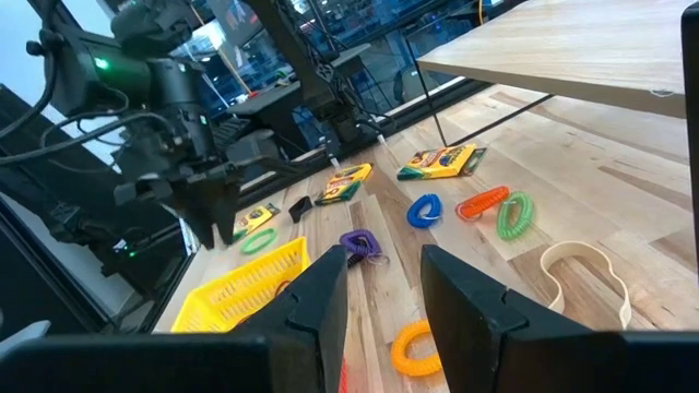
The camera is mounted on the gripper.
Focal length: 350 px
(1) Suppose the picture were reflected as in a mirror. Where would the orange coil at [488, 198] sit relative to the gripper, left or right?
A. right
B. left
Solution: B
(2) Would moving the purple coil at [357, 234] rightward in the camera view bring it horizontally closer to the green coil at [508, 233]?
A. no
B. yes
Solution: B
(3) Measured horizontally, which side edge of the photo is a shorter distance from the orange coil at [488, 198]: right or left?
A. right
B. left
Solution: A
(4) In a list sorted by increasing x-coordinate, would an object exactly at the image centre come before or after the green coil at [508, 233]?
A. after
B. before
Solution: B
